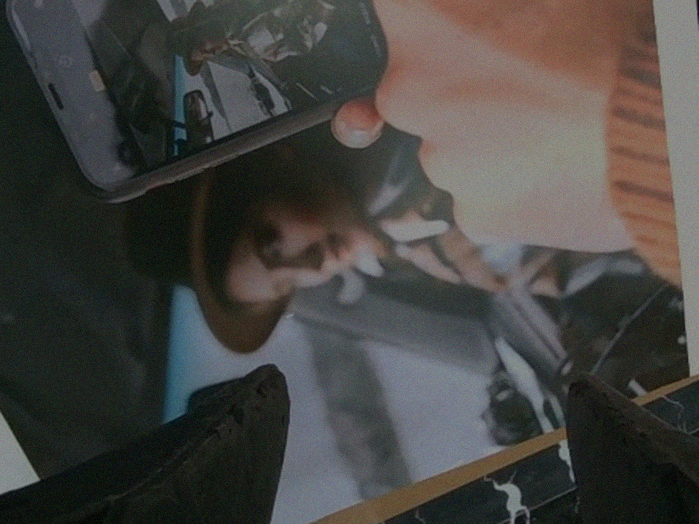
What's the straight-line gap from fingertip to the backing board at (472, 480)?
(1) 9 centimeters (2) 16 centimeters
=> (2)
